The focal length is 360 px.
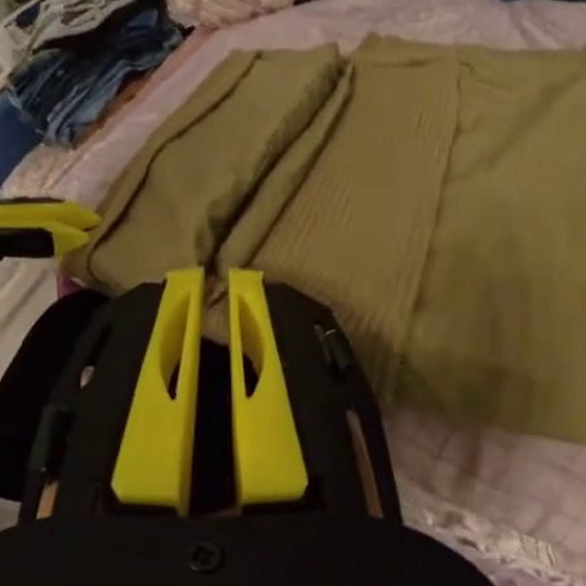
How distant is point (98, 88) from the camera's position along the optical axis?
1095 millimetres

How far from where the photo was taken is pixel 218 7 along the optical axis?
1.081m

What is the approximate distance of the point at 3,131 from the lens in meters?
1.210

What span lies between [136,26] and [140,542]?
155.7cm

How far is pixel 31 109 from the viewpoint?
1008 millimetres

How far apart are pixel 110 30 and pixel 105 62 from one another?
0.127m

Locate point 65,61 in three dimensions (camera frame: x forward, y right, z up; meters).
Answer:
(0.980, -0.788, 0.842)

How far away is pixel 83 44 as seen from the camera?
3.221 ft

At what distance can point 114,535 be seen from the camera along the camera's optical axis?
4.6 centimetres

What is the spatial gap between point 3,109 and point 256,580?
1917 millimetres

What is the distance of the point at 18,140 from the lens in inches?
50.00

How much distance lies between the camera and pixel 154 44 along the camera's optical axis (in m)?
1.144

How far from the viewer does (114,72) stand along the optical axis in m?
1.104

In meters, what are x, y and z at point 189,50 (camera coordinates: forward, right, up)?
(1.132, -0.354, 0.894)

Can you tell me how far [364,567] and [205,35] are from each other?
5.089ft

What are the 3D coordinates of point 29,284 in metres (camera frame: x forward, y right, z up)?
(2.054, -1.780, 0.050)
